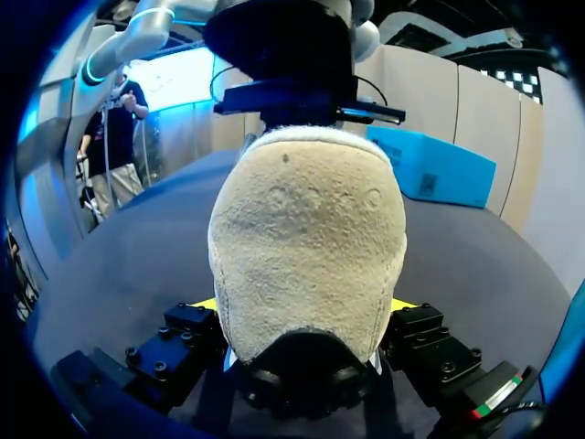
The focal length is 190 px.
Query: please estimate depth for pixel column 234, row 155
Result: 28.0 inches
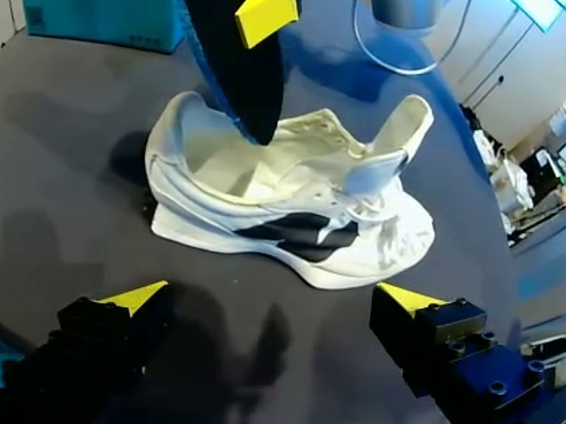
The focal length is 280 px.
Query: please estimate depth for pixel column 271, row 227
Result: 8.0 inches
